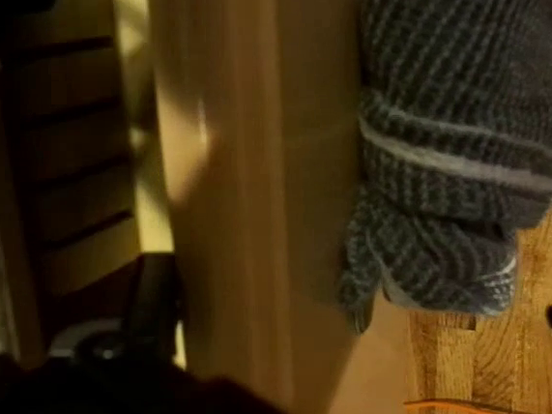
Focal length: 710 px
In this image, the depth of pixel <445, 340> is roughly 1.09 meters.
As the crow flies, pixel <445, 340> to pixel <537, 372> is 0.14 meters.
The direct distance between pixel <191, 235> and pixel <189, 349> works out to 0.03 meters.
distance from pixel <483, 356> to pixel <194, 182> is roughly 1.00 meters
Pixel <189, 349> and pixel <537, 372> differ in depth, and the closer of them is pixel <189, 349>.
